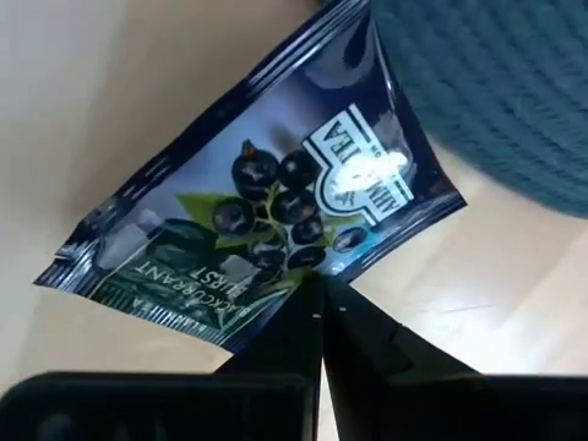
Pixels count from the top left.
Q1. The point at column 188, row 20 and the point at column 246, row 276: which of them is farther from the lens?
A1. the point at column 246, row 276

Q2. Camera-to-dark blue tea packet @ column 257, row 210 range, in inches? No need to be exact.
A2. approximately 3 in

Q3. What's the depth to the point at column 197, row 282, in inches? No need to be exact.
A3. approximately 4 in

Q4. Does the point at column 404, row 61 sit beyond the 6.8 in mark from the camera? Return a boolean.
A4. false

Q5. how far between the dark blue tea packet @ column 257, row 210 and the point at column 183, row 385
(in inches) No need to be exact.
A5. approximately 2 in

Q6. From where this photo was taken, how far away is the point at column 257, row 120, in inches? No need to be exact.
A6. approximately 3 in

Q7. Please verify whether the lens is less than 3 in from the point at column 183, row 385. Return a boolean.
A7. true

